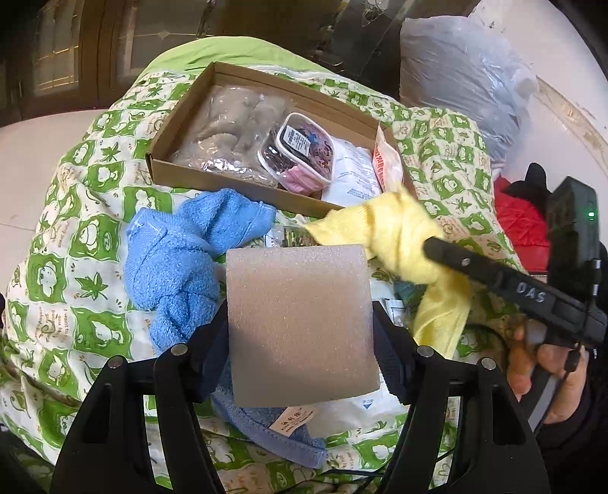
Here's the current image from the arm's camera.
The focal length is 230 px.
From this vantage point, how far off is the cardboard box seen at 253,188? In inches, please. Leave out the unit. 7.2
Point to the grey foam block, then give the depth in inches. 300,323, 3.9 inches
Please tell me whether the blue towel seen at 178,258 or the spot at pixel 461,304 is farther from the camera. spot at pixel 461,304
